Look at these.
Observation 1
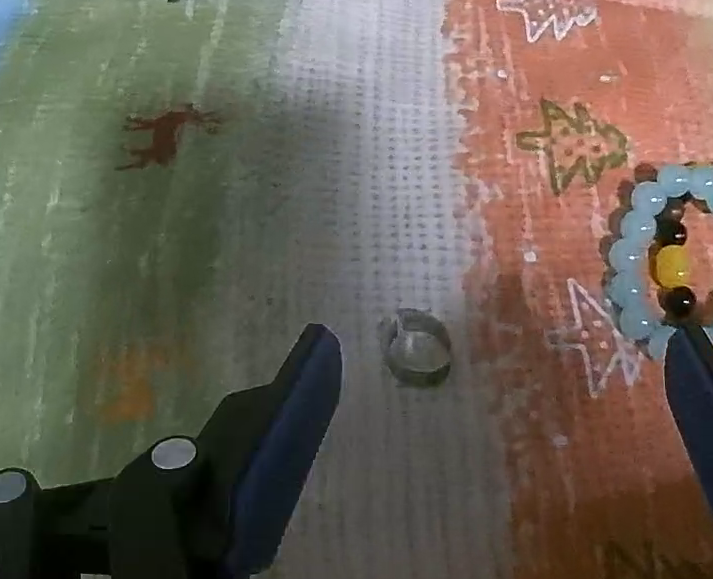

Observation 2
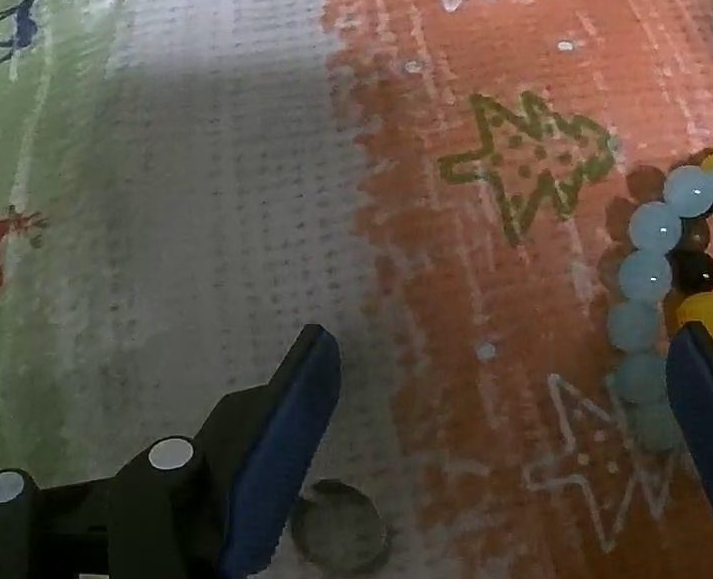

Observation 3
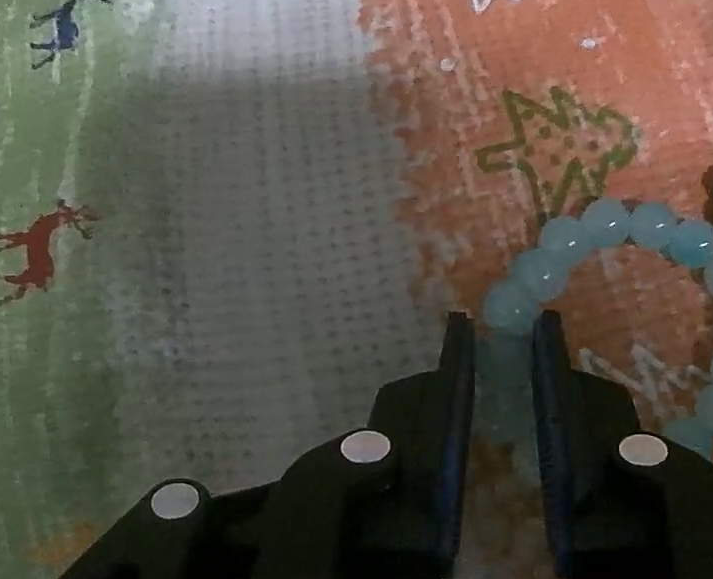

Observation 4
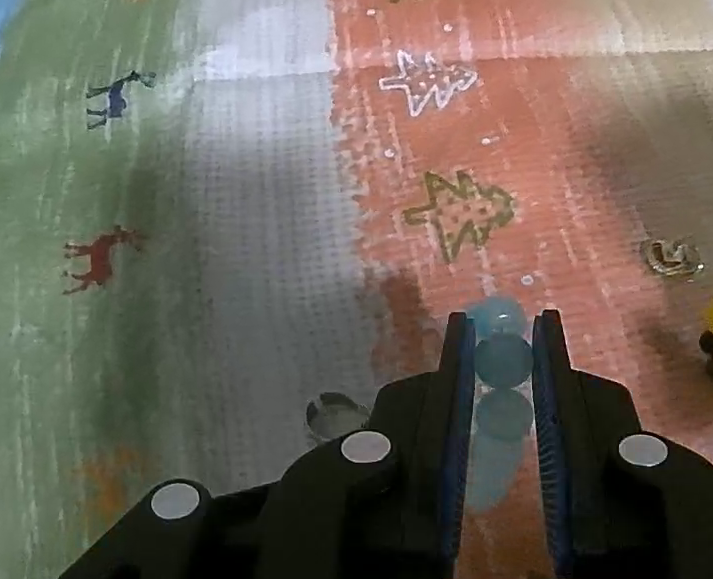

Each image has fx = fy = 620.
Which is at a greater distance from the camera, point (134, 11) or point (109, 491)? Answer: point (134, 11)
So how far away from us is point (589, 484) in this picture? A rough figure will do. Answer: 74 millimeters
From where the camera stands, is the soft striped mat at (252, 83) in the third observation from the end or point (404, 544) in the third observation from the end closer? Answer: point (404, 544) in the third observation from the end
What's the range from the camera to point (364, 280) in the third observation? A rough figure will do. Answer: 139 millimeters
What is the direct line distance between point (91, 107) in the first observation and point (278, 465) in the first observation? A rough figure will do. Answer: 165 millimeters
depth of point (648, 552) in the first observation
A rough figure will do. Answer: 151 millimeters
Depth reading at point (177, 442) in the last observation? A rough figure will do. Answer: 197 millimeters
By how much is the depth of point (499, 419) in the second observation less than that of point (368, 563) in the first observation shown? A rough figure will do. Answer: 33 millimeters
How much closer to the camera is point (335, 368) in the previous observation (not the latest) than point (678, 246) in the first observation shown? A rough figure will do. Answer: 47 millimeters
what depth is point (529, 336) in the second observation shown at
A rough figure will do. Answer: 123 millimeters
